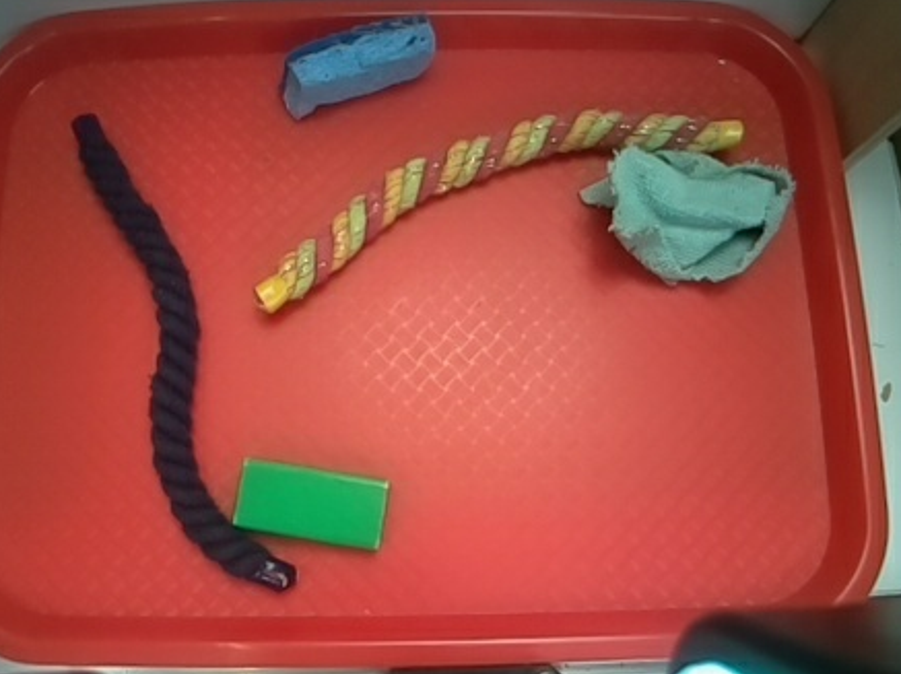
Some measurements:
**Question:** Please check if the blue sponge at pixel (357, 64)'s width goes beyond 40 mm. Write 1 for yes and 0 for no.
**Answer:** 0

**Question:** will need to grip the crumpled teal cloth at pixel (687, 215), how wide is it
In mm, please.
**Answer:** 83 mm.

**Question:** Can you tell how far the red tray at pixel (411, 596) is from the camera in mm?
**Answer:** 291 mm.

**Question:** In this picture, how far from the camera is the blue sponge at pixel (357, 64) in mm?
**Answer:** 301 mm.

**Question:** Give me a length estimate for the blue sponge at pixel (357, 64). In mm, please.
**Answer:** 73 mm.

